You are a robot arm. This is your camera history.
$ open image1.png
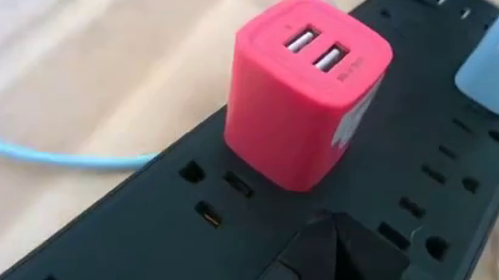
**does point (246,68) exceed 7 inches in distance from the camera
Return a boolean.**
false

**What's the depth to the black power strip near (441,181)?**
I'd say 4.6 inches.

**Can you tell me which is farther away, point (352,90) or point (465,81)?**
Point (465,81), it's more distant.

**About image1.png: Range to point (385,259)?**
I'd say 2.8 inches.

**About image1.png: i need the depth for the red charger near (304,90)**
That's 3.5 inches.

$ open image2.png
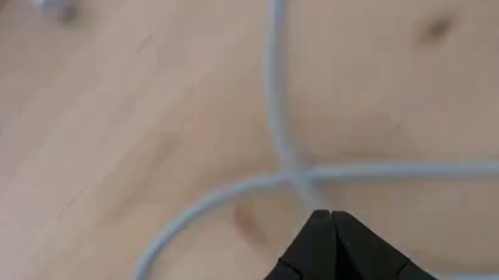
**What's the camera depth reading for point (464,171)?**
Maybe 4.9 inches.

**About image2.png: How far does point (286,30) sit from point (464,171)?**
roughly 3.1 inches

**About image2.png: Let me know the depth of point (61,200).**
6.2 inches, roughly.

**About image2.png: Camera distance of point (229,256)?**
5.5 inches, roughly.

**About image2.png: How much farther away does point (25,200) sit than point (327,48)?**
Roughly 0.9 inches farther from the camera.

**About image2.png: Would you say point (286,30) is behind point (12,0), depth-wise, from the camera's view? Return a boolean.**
false

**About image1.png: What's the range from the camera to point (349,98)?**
Maybe 3.5 inches.

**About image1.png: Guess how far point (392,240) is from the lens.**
I'd say 4.2 inches.

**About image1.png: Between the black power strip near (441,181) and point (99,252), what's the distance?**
Approximately 3.9 inches.

